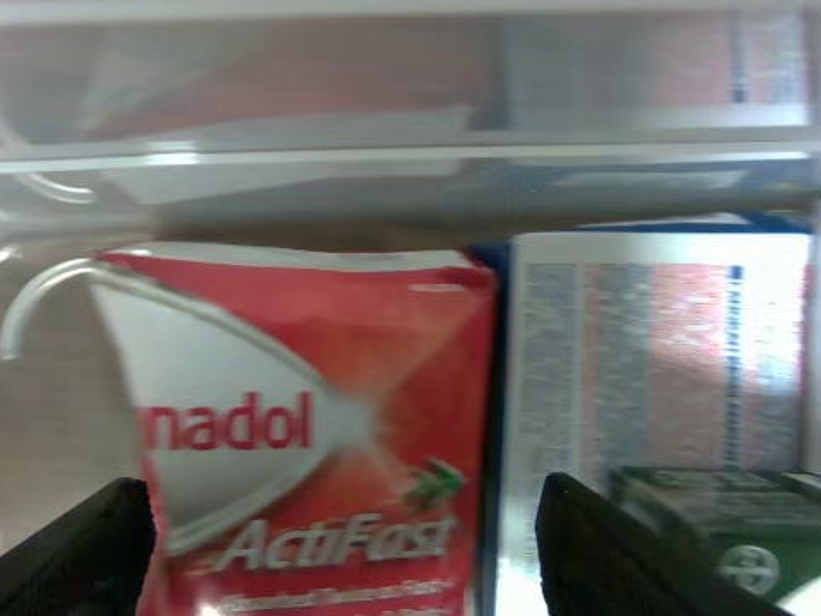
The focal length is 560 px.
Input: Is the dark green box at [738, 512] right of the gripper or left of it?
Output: For the dark green box at [738, 512], it's right.
